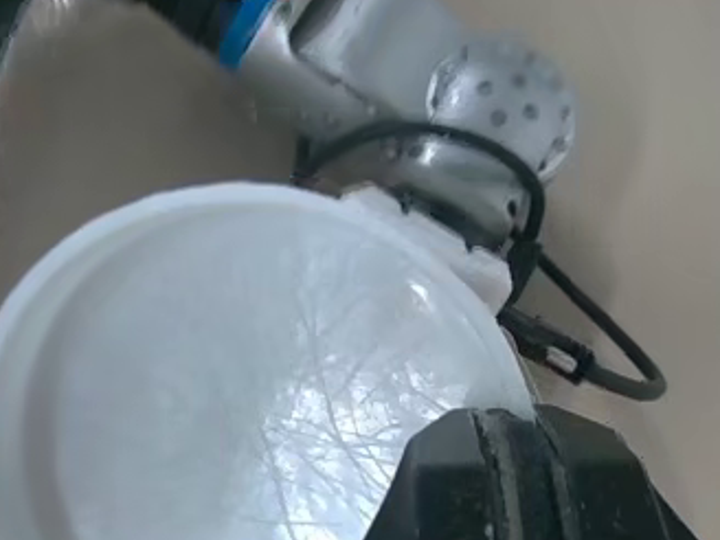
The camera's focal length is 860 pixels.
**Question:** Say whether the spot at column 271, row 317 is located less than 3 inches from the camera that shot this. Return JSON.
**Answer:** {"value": false}

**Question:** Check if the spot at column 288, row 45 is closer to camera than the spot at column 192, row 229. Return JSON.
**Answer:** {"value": false}

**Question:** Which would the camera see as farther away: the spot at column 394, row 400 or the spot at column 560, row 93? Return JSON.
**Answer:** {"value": "spot at column 560, row 93"}

